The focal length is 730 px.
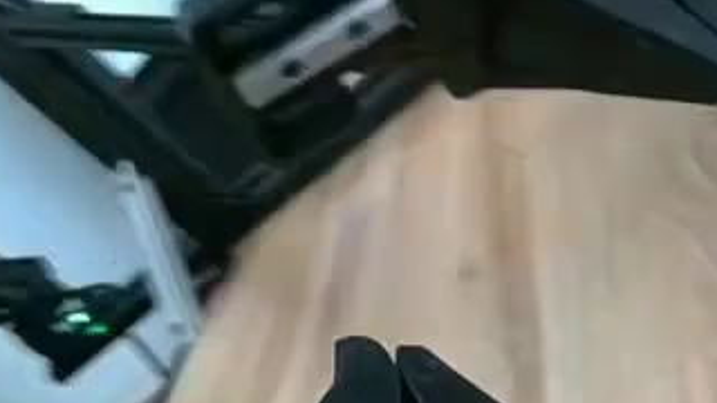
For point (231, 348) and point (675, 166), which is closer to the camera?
point (675, 166)

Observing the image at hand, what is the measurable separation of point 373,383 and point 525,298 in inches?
6.13

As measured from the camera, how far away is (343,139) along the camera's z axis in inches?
20.45

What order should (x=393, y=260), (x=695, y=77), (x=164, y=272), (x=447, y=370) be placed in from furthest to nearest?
(x=164, y=272) > (x=393, y=260) > (x=695, y=77) > (x=447, y=370)

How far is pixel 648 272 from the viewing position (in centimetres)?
20.0

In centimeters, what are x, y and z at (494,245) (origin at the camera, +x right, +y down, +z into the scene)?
(5.0, 1.7, 27.3)

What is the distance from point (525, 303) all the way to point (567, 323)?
0.023m

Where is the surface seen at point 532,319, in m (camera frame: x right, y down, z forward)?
(0.054, 0.037, 0.225)

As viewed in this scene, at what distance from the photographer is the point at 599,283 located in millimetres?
212

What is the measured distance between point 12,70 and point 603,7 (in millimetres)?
473

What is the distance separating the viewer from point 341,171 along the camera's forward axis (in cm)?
47.4

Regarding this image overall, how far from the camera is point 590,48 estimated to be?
0.158 m

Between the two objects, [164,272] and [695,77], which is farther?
[164,272]

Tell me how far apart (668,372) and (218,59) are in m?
0.139

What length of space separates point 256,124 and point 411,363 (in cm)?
12.8

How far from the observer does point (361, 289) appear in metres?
0.334

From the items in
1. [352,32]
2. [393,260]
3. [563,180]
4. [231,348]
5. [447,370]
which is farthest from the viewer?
[231,348]

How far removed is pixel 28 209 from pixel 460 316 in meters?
2.442

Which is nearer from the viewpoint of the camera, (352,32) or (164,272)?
(352,32)

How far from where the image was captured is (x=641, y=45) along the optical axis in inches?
5.80

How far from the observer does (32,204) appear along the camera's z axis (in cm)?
240.9

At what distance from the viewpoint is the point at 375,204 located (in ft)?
1.275

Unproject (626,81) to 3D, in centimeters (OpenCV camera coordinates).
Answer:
(5.6, -2.5, 15.5)
